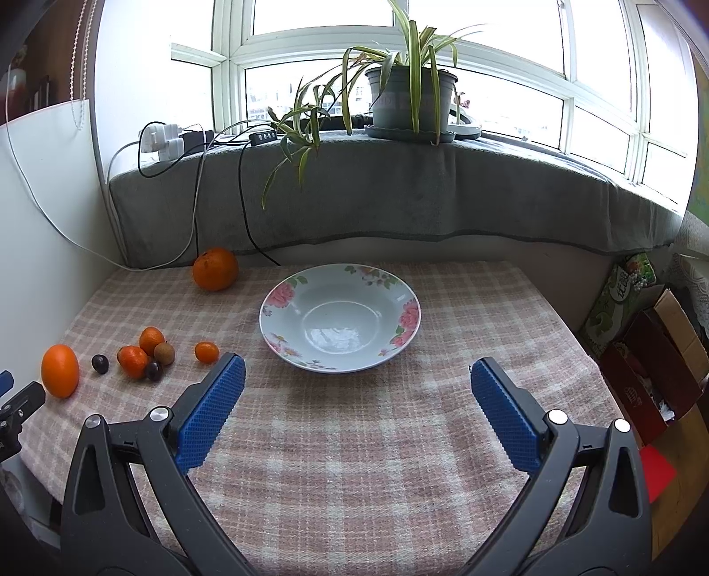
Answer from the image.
The distance from the camera to the checked worktop near (355, 465) comes out to 18.2 centimetres.
As for pixel (285, 219) and pixel (414, 56), the farther away is pixel (285, 219).
Going straight from the checked worktop near (355, 465) to the bowl near (284, 301) covers 20.7 centimetres.
The distance from the camera to the bowl near (284, 301) is 32.6 centimetres.
The camera sees pixel (384, 59) at a depth of 29.0 centimetres.
